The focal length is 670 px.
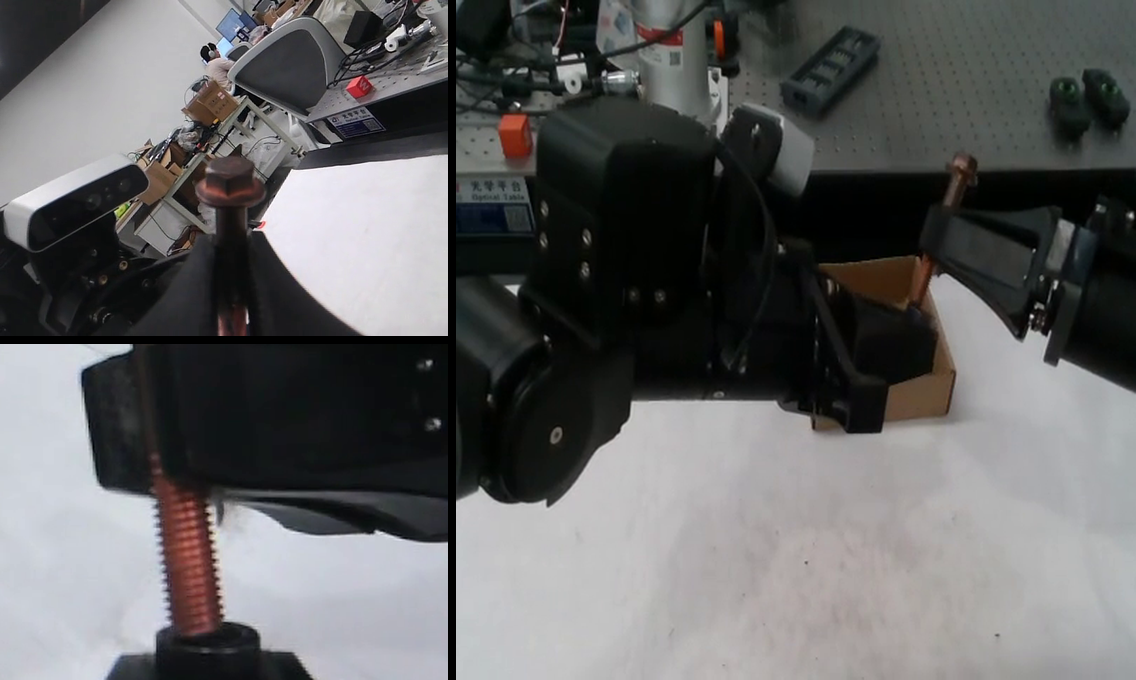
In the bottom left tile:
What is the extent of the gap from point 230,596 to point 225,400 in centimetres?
42.3

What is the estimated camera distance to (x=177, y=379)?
0.104 m

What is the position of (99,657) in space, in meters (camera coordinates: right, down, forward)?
(-0.080, 0.093, 0.430)

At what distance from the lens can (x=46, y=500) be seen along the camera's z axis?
52.4 centimetres

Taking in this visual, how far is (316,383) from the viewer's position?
0.113 metres

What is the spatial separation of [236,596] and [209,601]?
41.8cm

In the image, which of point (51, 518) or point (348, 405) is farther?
point (51, 518)

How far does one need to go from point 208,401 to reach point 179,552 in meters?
0.025

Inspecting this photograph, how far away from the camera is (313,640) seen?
521 millimetres

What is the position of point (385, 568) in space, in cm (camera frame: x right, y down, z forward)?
(14.8, 5.3, 63.6)

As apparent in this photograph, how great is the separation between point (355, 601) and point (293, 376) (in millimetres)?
488

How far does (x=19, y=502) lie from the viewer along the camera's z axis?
51.0cm

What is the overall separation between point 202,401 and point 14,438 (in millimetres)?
497

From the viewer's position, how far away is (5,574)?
1.480ft

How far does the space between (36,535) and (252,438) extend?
0.408 m

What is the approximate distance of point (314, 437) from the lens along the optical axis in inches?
4.46

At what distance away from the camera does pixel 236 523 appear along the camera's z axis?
59.9 centimetres

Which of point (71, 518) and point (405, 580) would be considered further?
point (405, 580)

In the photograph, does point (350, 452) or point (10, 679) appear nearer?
point (350, 452)

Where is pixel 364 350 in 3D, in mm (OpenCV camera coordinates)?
(24, -27, 116)

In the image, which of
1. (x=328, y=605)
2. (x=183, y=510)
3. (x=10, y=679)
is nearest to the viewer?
(x=183, y=510)

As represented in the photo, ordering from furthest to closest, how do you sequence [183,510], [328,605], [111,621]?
[328,605]
[111,621]
[183,510]

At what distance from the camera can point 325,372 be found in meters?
0.114
